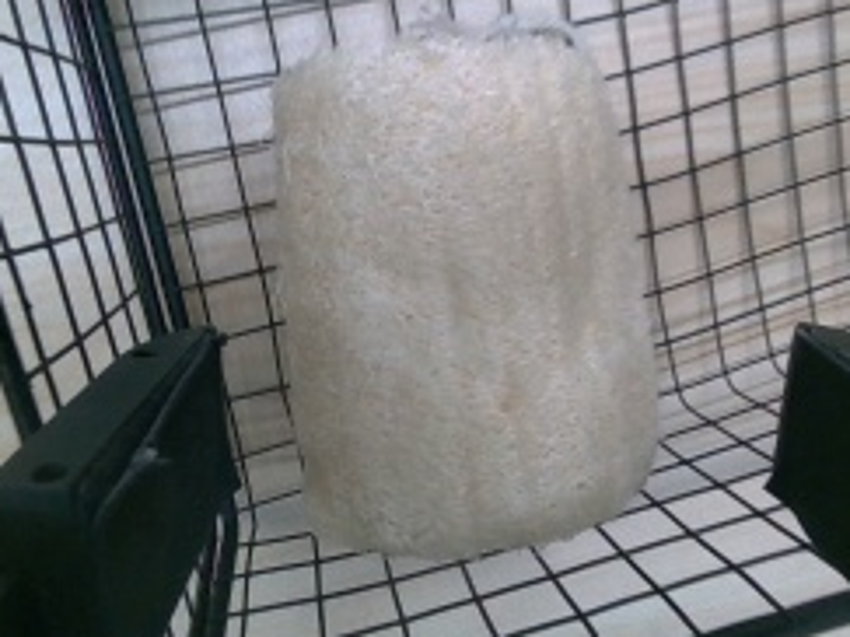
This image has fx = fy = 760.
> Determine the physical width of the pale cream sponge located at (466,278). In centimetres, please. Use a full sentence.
Width-wise, the pale cream sponge located at (466,278) comes in at 6.0 cm.
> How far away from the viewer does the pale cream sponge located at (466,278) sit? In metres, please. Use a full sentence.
In this image, the depth of the pale cream sponge located at (466,278) is roughly 0.110 m.
